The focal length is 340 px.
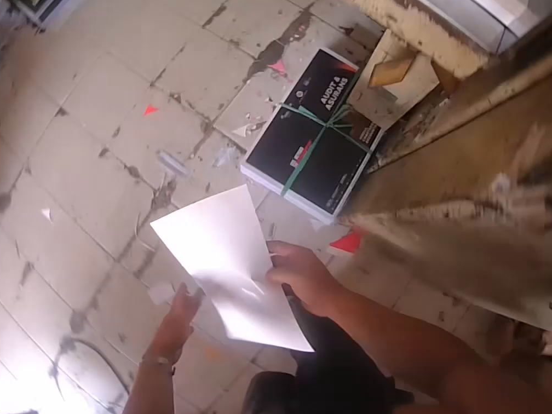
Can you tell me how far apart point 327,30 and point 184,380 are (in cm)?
132.6

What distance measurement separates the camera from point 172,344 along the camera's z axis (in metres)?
0.517

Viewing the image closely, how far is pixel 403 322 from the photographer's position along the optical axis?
1.374 feet

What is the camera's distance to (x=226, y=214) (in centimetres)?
50.6

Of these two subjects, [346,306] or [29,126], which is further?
[29,126]

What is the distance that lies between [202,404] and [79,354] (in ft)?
1.591

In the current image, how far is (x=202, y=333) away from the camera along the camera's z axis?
1.027 m

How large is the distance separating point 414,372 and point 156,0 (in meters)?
1.383

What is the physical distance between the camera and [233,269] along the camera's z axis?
53.6cm

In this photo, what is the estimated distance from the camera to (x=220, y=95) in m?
1.111

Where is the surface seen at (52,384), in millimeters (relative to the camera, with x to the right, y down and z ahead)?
(-864, 732, 986)

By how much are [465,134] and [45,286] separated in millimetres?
1344

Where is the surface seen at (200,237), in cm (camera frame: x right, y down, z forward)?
(-12.3, 5.2, 54.8)

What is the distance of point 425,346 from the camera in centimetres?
39.7

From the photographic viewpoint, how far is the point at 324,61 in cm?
97.7

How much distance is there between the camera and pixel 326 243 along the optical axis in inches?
42.99

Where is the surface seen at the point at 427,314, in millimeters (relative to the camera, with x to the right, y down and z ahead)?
(524, 384, 1059)

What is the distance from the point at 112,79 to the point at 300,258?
1005 millimetres

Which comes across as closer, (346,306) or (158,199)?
(346,306)

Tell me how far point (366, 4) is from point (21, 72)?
1352mm
